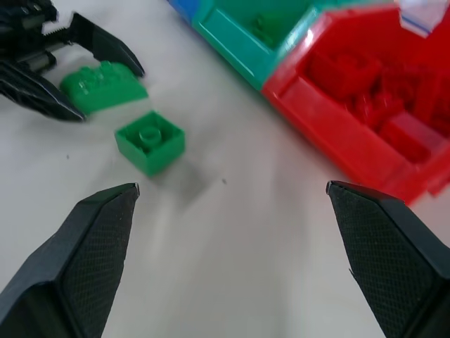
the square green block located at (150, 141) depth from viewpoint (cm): 17
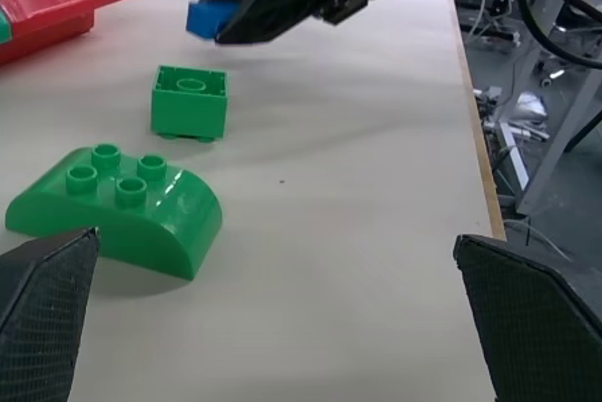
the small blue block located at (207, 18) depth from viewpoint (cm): 29
